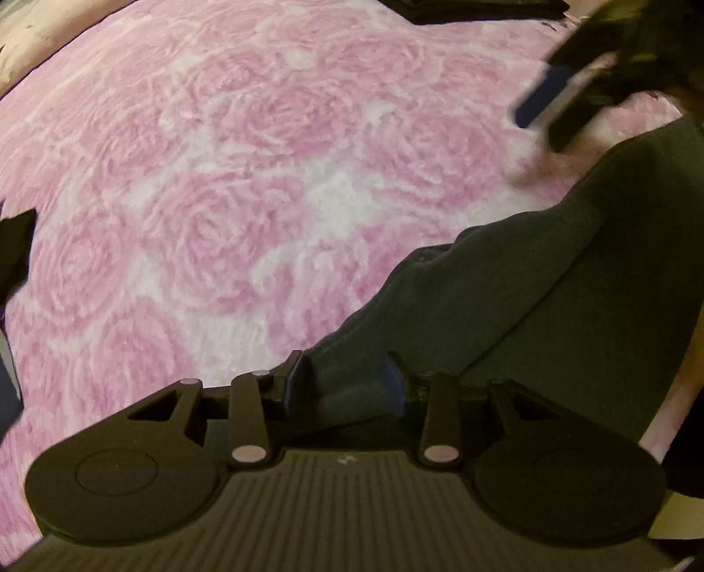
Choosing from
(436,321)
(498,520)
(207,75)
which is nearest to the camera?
(498,520)

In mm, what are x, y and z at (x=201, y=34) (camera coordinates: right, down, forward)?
(-203, -344, 324)

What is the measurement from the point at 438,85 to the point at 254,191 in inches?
8.25

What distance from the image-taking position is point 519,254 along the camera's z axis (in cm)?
17.4

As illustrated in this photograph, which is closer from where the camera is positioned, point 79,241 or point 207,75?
point 79,241

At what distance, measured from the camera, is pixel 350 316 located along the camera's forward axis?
19.4 centimetres

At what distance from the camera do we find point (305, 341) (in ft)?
0.652

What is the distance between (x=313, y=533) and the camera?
0.040 m

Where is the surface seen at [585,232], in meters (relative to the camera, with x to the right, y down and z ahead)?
(0.159, -0.034, 0.177)

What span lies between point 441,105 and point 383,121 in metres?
0.062

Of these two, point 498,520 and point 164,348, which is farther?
point 164,348

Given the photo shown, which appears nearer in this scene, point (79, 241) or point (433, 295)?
point (433, 295)

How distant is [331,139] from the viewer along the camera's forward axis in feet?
0.832

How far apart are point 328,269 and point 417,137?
0.139 m

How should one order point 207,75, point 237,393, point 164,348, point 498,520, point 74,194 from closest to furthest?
point 498,520
point 237,393
point 164,348
point 74,194
point 207,75

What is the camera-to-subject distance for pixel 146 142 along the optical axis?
0.258 m

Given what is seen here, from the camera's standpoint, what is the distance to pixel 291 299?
20.8 cm

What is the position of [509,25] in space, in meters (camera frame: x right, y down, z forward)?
(0.236, -0.375, 0.325)

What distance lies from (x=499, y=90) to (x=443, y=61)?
0.070 meters

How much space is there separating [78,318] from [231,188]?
0.554ft

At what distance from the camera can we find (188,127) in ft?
0.861

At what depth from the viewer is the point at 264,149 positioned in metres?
0.251
